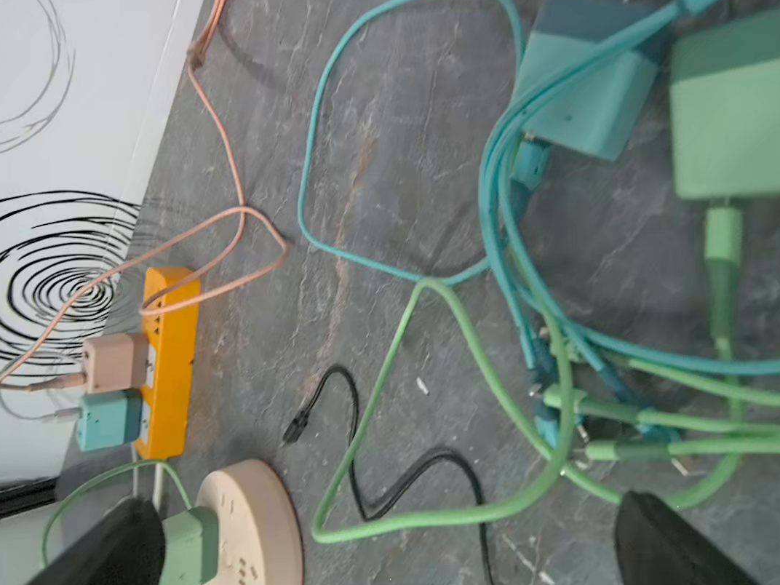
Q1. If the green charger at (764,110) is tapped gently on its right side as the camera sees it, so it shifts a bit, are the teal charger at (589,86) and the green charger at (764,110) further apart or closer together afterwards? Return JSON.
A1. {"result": "closer together"}

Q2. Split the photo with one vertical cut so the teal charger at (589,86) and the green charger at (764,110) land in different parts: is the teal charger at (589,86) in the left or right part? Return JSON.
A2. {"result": "left"}

